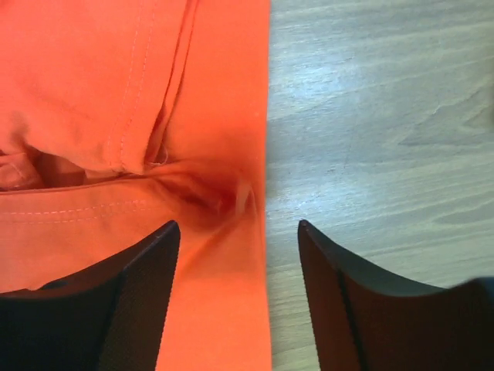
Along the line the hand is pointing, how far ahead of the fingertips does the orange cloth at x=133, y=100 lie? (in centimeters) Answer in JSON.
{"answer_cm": 4.8}
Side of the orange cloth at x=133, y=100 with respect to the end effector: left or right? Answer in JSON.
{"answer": "left"}
